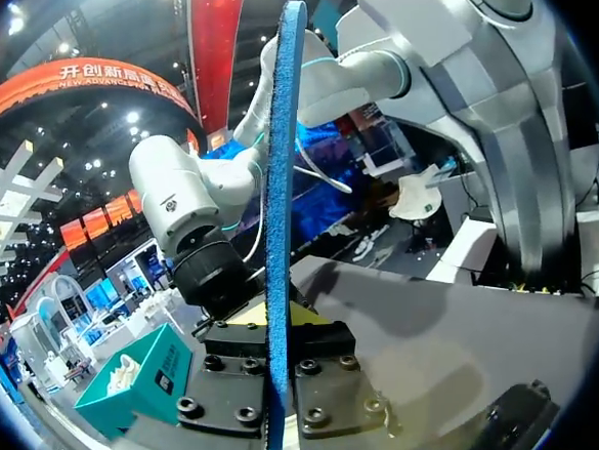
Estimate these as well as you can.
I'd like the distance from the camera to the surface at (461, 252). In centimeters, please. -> roughly 66 cm
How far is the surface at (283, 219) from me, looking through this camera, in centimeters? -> roughly 7 cm
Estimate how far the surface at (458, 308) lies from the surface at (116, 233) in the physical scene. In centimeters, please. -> roughly 731 cm
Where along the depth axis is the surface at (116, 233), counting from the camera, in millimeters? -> roughly 4792 mm
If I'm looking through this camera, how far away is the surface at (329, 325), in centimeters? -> roughly 9 cm
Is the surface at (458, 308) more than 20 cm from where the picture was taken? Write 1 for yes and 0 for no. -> 1
